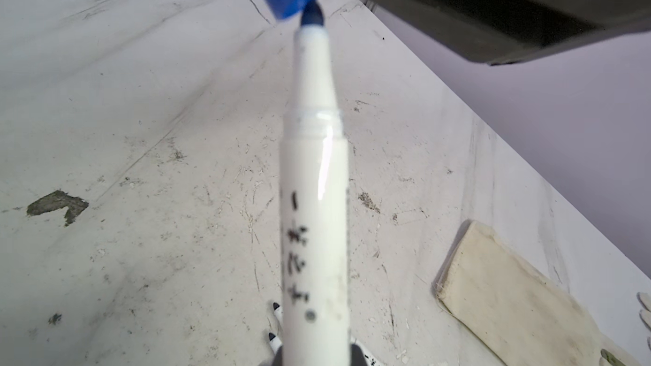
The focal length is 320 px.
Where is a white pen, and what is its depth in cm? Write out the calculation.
Location: (315, 88)
Edges: (281, 236), (347, 235)
Apparent size = sqrt((347 - 281)**2 + (236 - 235)**2) = 66 px
Actual size ~ 1.3 cm
Distance from the camera = focal length * actual size / apparent size = 320 * 1.3 / 66 = 6.3 cm
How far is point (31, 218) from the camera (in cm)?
20.6
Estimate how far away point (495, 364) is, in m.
0.276
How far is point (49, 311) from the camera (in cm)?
18.3
